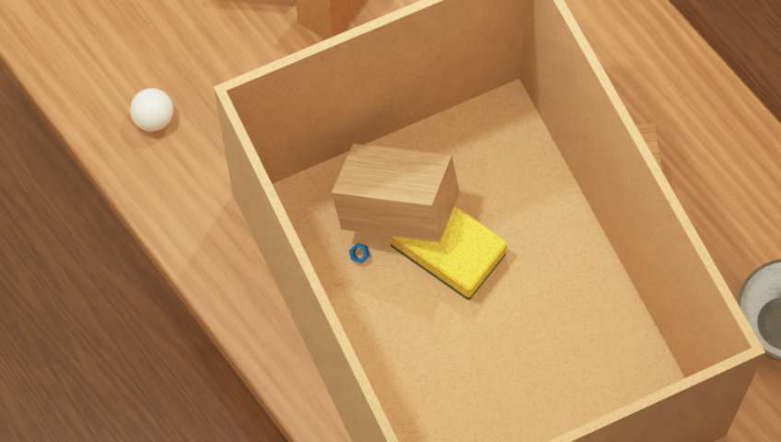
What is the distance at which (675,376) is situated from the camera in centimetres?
190.2

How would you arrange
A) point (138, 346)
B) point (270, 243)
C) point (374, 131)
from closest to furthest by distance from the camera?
point (270, 243) → point (374, 131) → point (138, 346)

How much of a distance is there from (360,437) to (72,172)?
3.899 ft

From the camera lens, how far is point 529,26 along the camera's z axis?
1.91 m

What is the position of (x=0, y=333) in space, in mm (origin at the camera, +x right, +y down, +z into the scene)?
(-513, 148, 2808)

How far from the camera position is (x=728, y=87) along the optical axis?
6.622ft

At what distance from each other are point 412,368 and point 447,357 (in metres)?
0.03

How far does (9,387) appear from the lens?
277.9 centimetres

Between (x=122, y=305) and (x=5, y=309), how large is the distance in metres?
0.15

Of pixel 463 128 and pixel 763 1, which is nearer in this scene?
pixel 463 128

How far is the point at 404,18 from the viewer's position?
1804 mm

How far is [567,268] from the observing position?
1.94 metres

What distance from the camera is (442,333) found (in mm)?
1919

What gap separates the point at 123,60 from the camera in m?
2.03

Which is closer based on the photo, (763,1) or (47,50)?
(47,50)

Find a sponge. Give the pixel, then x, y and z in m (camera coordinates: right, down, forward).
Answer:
[457,253], at (0.060, 0.029, 1.919)

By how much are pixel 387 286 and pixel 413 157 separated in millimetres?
122

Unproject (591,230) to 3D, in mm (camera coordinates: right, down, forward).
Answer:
(184, 9, 1958)

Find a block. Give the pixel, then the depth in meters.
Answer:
(396, 192), 1.880 meters
